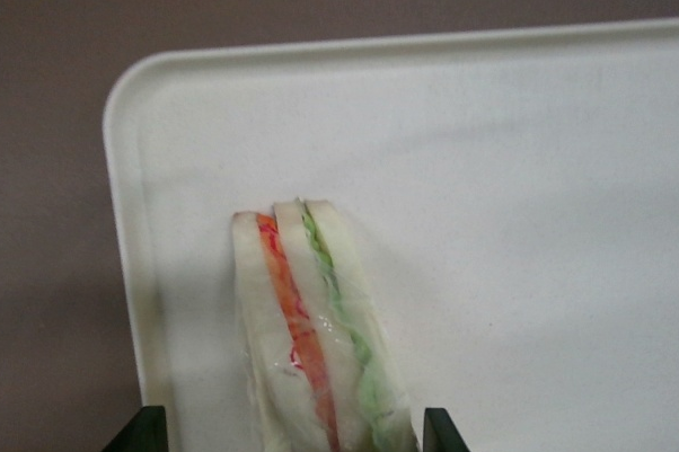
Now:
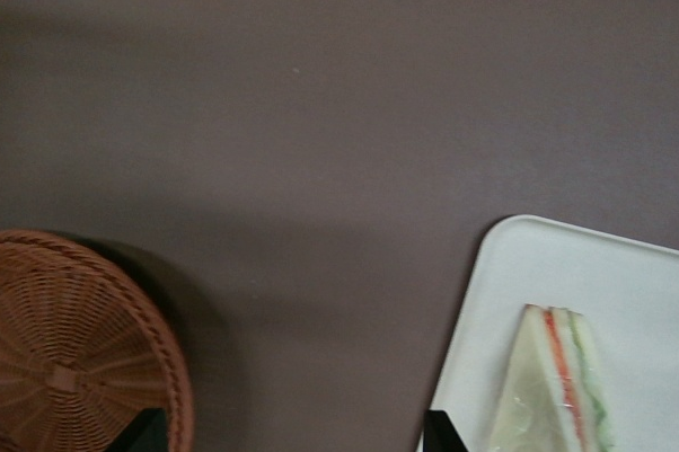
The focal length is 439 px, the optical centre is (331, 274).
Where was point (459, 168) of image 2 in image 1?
[23, 17]
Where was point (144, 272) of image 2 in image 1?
out of view
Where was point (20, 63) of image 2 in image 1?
out of view
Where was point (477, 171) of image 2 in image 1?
[58, 14]
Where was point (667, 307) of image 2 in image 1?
[450, 142]
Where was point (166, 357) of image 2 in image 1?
out of view
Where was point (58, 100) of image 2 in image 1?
out of view
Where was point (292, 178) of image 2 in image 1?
out of view
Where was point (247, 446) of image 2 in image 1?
out of view
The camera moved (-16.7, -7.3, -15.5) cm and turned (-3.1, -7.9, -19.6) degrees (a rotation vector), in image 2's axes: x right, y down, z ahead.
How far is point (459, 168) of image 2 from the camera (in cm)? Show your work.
In image 1: (23, 17)
Lens distortion: small
With the camera's turn undone = (23, 17) rotated by (3.1, 7.9, 19.6) degrees = (196, -73)
Shift in x = 196 - 459 = -263 px
Pixels from centre = 196 - 331 = -135 px
Depth = (focal length * move right - pixels from centre * move ahead) / shift = (439 * (-16.7) - (-135) * (-15.5)) / (-263) = (-7331.3 - 2092.5) / (-263) = -9423.8 / (-263) = 35.8 cm
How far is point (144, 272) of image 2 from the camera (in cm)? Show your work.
In image 1: out of view, so can't triangulate
Depth: about 40.9 cm
